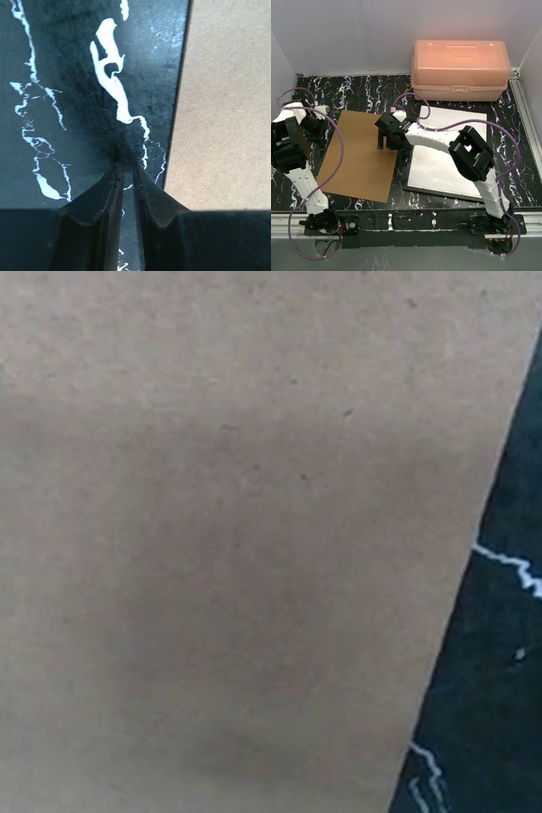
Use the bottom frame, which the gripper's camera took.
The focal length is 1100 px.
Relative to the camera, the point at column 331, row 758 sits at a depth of 16.0 cm.
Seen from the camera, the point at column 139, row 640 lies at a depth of 15.9 cm.
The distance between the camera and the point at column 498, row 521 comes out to 14.3 cm.
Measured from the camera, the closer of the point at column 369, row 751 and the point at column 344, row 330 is the point at column 344, row 330.
